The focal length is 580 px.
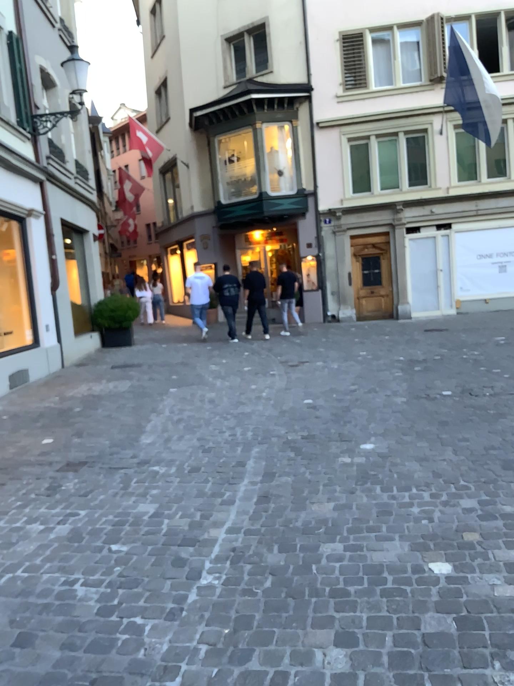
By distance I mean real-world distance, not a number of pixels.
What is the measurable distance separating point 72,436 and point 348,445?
239 cm

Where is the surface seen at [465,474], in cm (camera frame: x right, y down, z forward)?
(122, 81, 335)

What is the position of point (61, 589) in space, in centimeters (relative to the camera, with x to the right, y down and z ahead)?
(-85, 111, 252)

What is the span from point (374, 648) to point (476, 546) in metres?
0.83

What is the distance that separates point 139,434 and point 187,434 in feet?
1.40

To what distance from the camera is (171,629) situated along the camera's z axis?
2.17m

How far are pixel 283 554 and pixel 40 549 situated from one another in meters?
1.25

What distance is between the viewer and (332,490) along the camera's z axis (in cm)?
336

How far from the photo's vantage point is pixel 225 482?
368cm

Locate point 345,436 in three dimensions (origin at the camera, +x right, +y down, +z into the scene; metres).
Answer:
(0.69, 0.78, 4.41)

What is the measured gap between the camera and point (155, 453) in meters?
4.41

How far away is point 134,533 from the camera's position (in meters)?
3.02

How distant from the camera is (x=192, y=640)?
209 cm

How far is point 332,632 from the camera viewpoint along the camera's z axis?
204 centimetres

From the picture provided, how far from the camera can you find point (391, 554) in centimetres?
253

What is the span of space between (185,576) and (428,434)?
2307 mm

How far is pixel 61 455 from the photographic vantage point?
4453 mm
